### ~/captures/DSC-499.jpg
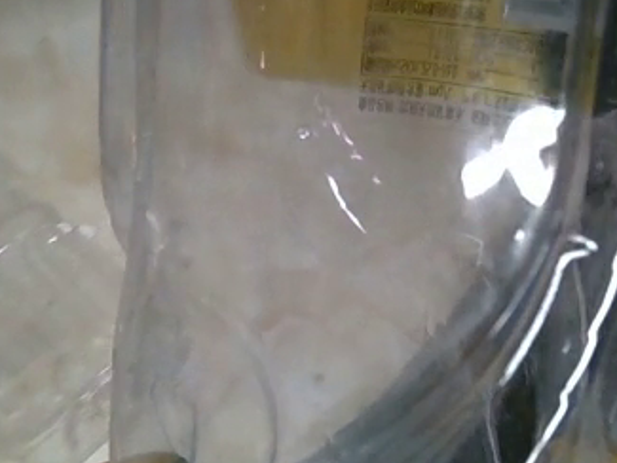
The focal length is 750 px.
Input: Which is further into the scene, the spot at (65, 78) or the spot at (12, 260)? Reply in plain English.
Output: Of the pair the spot at (65, 78) and the spot at (12, 260), the one farther out is the spot at (65, 78).
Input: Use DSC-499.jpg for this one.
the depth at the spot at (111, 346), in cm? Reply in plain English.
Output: Relative to the camera, the spot at (111, 346) sits at a depth of 29.0 cm.
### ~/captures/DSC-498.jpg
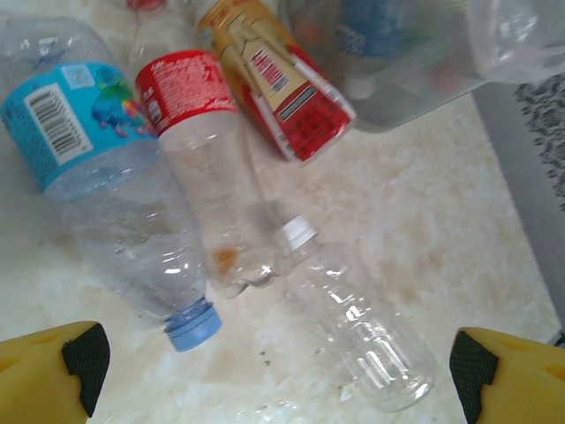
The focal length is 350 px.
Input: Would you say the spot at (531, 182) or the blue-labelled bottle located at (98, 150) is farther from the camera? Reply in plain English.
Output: Depth comparison of the spot at (531, 182) and the blue-labelled bottle located at (98, 150): the farther is the spot at (531, 182).
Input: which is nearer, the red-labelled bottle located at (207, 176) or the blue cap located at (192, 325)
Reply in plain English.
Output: Checking the red-labelled bottle located at (207, 176) against the blue cap located at (192, 325), the one with less depth is the blue cap.
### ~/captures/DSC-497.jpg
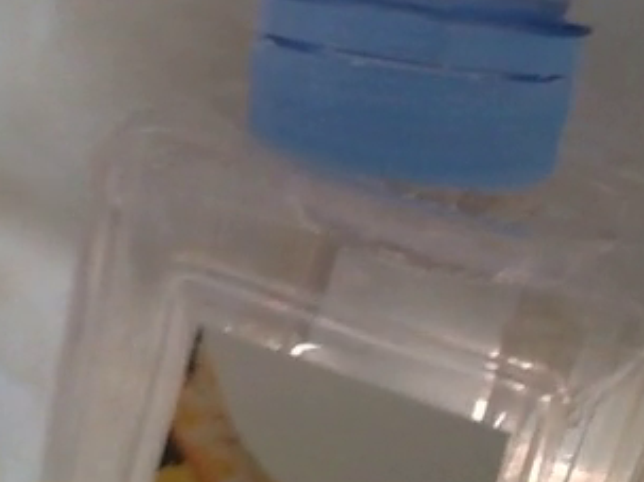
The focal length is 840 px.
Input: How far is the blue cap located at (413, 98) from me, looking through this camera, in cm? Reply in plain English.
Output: The distance from the camera to the blue cap located at (413, 98) is 7.4 cm.
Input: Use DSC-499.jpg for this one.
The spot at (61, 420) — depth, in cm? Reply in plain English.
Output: The camera is separated from the spot at (61, 420) by 26.8 cm.
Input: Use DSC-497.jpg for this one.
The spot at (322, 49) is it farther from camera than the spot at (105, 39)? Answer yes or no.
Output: no
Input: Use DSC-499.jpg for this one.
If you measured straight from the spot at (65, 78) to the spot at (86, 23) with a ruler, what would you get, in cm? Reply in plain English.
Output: The estimated distance from the spot at (86, 23) to the spot at (65, 78) is 3.4 cm.
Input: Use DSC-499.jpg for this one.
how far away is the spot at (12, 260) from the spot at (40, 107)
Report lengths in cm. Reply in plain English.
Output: The spot at (40, 107) and the spot at (12, 260) are 6.8 cm apart.
